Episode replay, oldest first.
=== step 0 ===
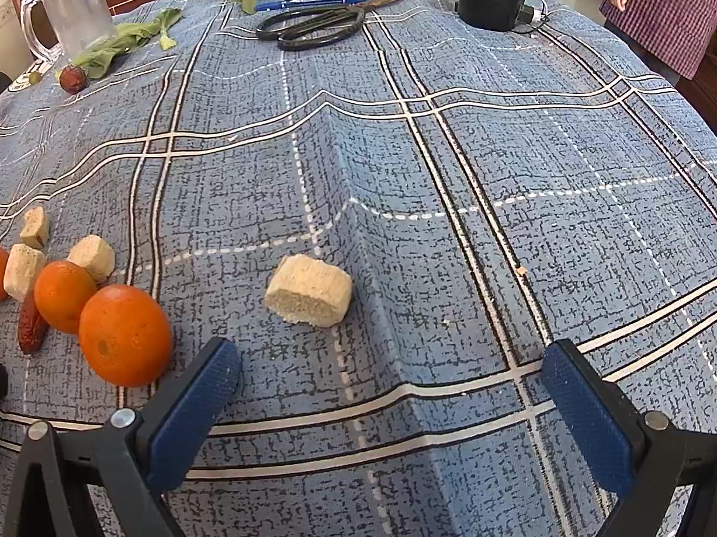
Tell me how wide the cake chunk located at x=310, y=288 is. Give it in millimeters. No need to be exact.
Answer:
About 25 mm.
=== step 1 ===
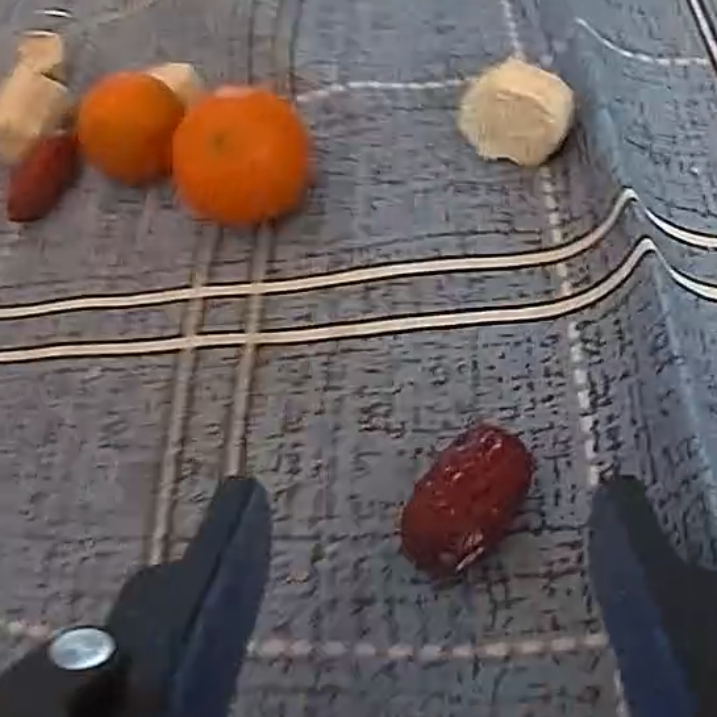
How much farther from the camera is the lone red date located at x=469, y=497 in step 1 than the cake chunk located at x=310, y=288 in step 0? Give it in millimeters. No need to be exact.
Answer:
33 mm.
